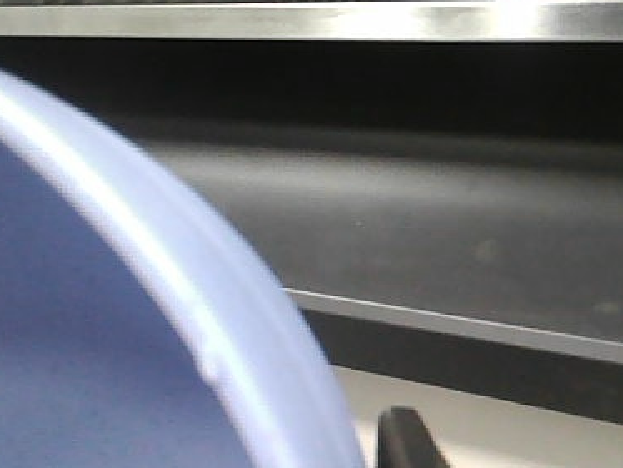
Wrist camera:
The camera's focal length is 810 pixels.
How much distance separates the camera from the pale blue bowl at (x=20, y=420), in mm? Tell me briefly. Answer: It's roughly 162 mm from the lens.
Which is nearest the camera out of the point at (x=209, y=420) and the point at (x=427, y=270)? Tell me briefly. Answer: the point at (x=209, y=420)
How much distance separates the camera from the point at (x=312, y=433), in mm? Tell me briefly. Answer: It's 81 mm away.
